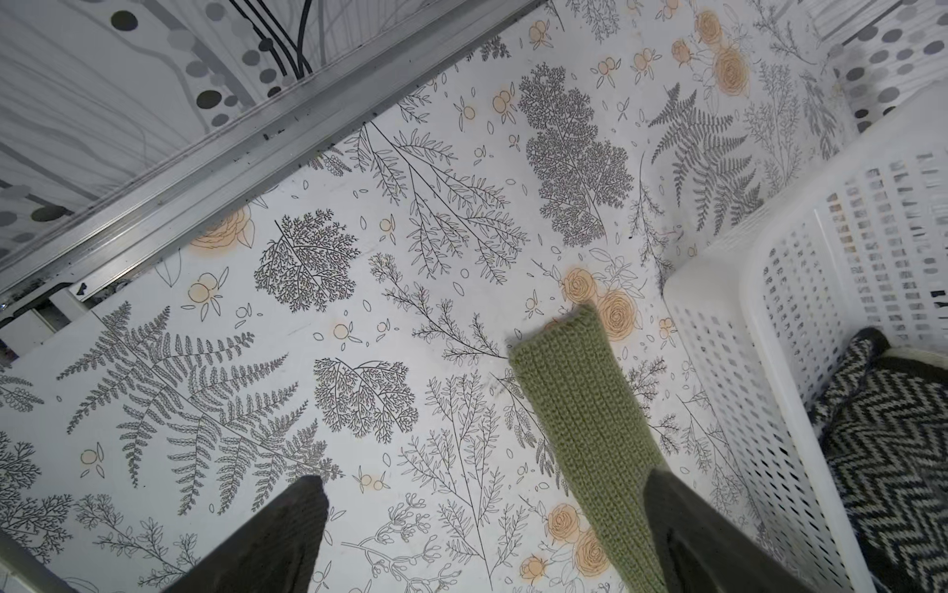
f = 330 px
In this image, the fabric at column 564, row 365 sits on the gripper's right.
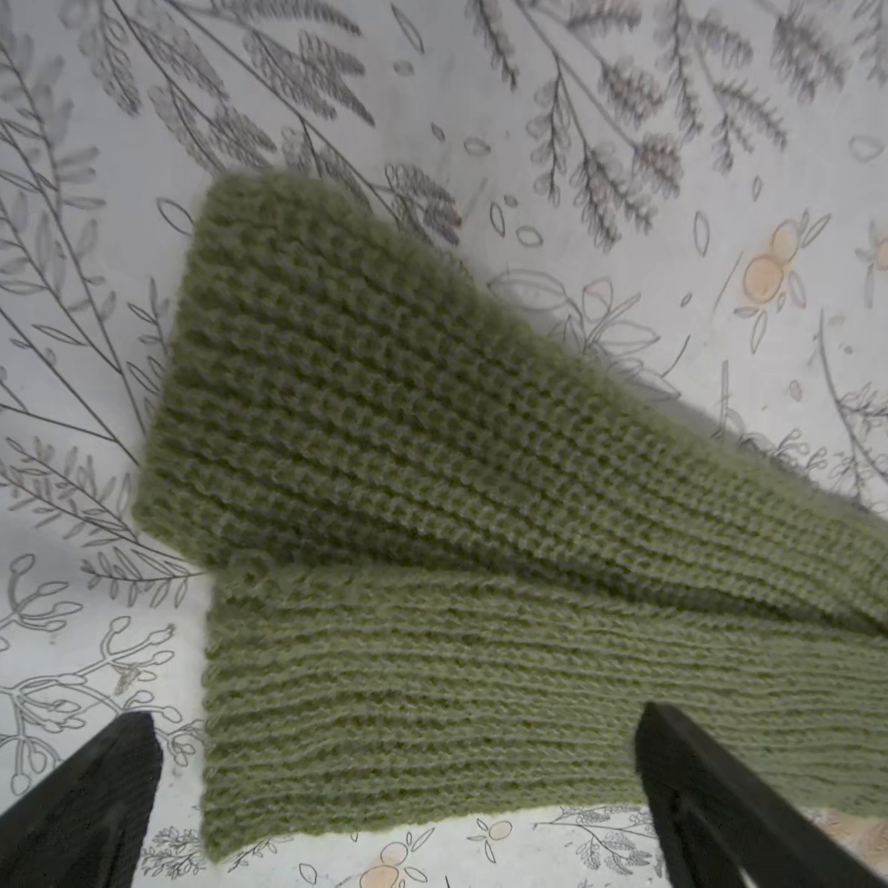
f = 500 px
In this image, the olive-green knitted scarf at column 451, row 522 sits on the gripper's right.
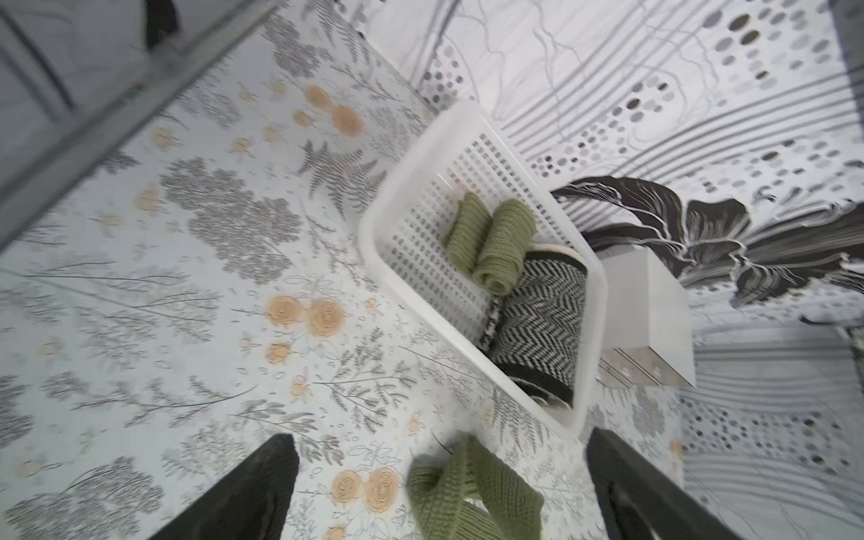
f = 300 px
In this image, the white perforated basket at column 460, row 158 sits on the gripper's right.
